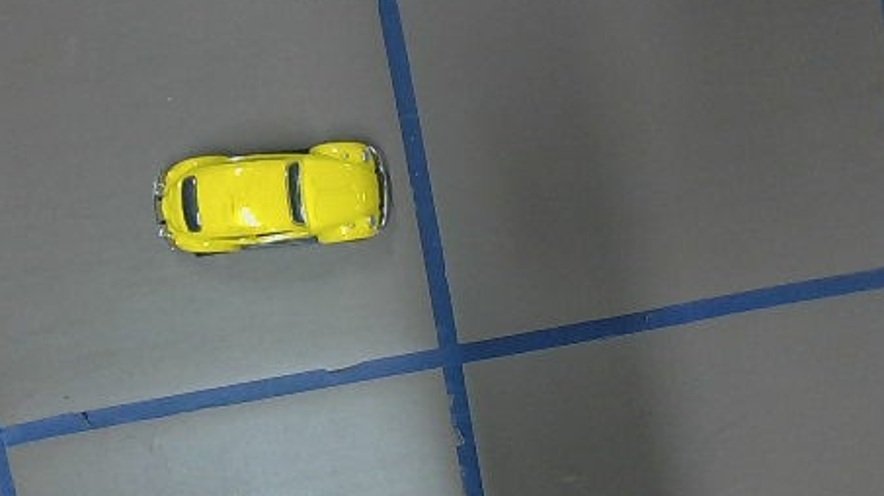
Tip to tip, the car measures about 11.3 cm.
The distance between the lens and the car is 42.1 cm.
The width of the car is 4.0 cm.
